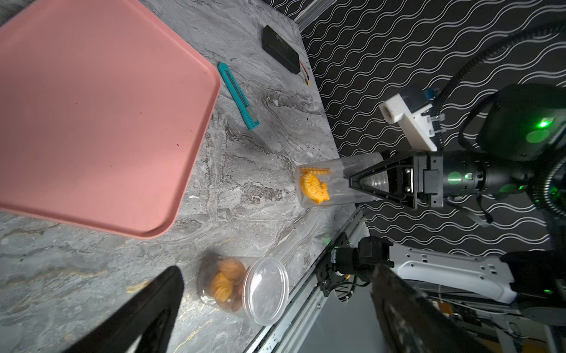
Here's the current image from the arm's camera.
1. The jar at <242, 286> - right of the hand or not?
No
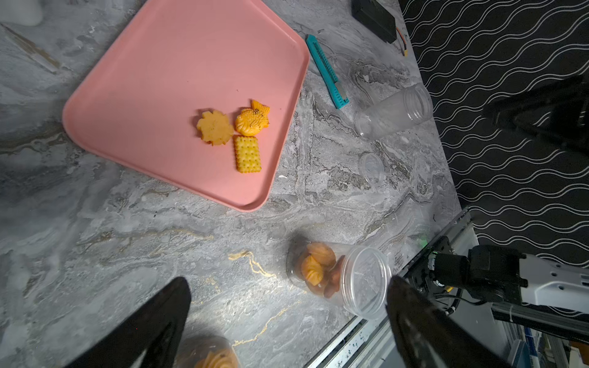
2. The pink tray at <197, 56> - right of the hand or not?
No
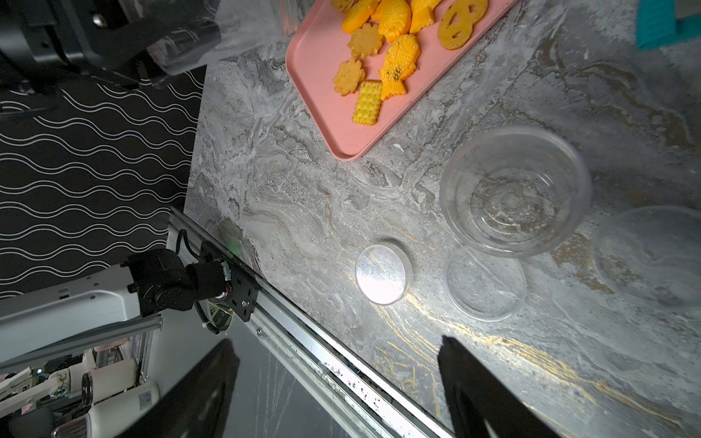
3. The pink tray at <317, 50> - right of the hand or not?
No
